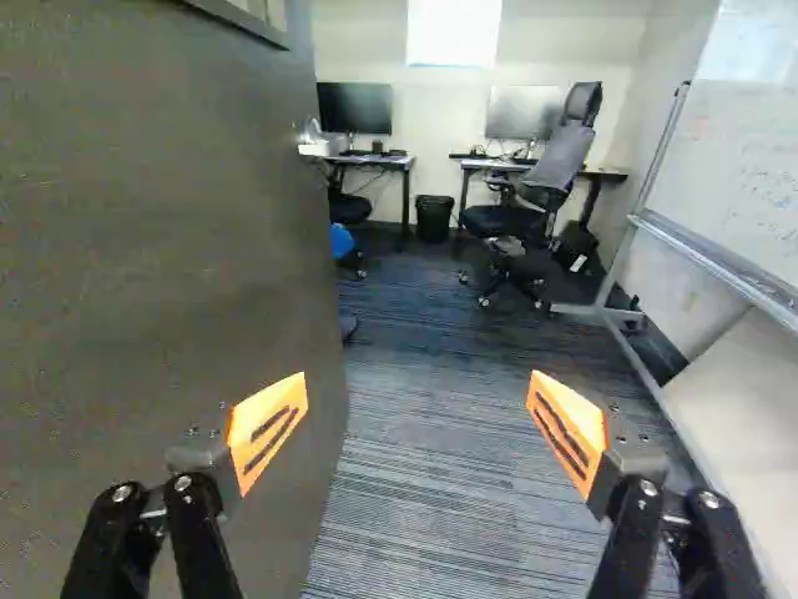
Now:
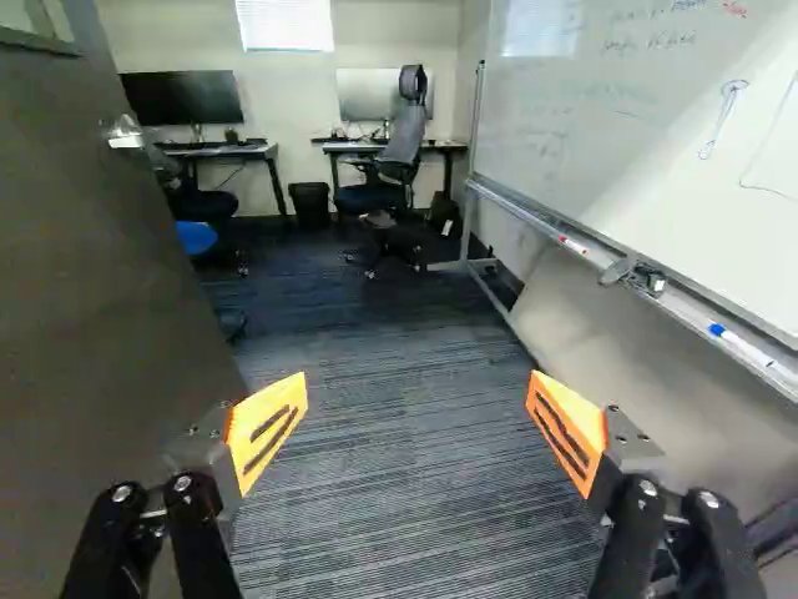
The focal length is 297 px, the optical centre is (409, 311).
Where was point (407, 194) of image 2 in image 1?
[548, 223]
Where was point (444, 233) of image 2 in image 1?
[573, 270]
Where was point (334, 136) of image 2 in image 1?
[473, 153]
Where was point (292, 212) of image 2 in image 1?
[413, 222]
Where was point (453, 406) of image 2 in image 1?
[572, 497]
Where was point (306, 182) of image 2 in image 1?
[433, 195]
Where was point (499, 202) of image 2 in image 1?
[684, 252]
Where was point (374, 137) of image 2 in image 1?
[515, 157]
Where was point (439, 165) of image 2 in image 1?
[582, 192]
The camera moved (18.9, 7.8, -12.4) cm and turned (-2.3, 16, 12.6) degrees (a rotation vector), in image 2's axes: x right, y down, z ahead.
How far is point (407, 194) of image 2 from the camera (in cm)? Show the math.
Same point in image 1: (548, 223)
Lens distortion: small
Corrected for the turn = (548, 223) rotated by (2.3, -16, -12.6) degrees = (437, 199)
Shift in x = 437 - 407 = 30 px
Pixels from centre = 437 - 409 = 28 px
Depth = (focal length * move right - pixels from centre * move ahead) / shift = (297 * 18.9 - 28 * (-12.4)) / 30 = (5613.3 - (-347.2)) / 30 = 5960.5 / 30 = 198.7 cm
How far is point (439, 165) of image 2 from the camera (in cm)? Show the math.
Same point in image 1: (582, 192)
Lens distortion: small
Corrected for the turn = (582, 192) rotated by (2.3, -16, -12.6) degrees = (459, 167)
Shift in x = 459 - 439 = 20 px
Pixels from centre = 459 - 409 = 50 px
Depth = (focal length * move right - pixels from centre * move ahead) / shift = (297 * 18.9 - 50 * (-12.4)) / 20 = (5613.3 - (-620)) / 20 = 6233.3 / 20 = 311.7 cm
